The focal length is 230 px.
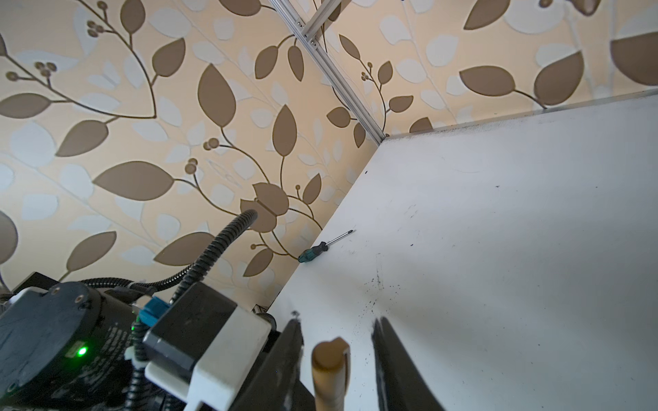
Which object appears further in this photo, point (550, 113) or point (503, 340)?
point (550, 113)

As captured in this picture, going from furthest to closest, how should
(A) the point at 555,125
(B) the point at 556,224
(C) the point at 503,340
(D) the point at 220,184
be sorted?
1. (D) the point at 220,184
2. (A) the point at 555,125
3. (B) the point at 556,224
4. (C) the point at 503,340

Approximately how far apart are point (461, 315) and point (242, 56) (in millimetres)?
795

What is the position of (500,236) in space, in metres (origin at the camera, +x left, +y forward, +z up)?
(-0.264, 0.372, -0.056)

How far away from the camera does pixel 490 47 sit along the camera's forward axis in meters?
0.461

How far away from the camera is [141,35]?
0.560 m

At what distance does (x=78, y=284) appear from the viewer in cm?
14.8

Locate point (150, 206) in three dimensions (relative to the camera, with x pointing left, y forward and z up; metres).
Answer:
(0.491, 0.603, -0.015)

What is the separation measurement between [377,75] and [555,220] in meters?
0.564

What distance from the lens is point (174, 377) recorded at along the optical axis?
0.110 m

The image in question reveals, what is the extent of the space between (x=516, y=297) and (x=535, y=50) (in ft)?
1.356

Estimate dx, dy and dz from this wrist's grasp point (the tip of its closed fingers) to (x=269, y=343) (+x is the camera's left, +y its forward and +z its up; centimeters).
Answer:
(5.2, 8.6, -5.6)

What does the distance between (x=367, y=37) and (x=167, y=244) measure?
0.760 meters

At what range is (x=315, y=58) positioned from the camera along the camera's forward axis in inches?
30.39

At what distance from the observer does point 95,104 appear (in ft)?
1.750

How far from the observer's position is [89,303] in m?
0.137

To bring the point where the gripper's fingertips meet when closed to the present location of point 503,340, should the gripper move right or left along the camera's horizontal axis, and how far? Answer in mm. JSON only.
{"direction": "right", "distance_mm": 213}

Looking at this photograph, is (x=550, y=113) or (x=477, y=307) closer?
(x=477, y=307)

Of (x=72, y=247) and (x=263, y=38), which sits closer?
(x=72, y=247)

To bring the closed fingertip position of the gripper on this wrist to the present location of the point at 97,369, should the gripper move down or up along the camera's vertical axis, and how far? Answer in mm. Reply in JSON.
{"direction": "down", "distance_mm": 41}

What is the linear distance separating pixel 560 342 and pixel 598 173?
0.236m

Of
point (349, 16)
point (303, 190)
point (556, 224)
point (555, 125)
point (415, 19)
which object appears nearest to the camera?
point (556, 224)

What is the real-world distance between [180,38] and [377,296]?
76.8 centimetres

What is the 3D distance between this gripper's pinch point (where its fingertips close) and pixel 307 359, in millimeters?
482

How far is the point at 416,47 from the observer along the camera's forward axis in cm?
55.7

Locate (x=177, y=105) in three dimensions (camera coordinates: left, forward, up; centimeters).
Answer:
(42.5, 61.0, 23.4)

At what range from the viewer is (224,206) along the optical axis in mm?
691
